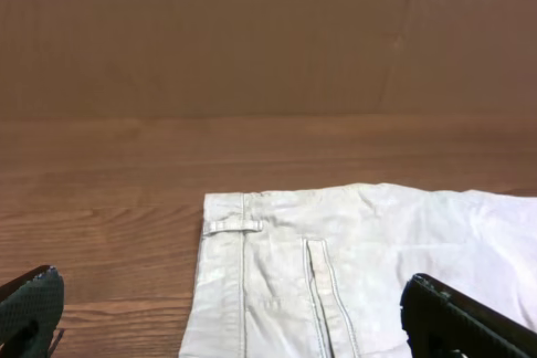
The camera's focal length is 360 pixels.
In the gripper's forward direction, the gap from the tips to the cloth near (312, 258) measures 189 millimetres.
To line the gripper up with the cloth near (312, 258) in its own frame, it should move 71 millimetres right and 157 millimetres down.
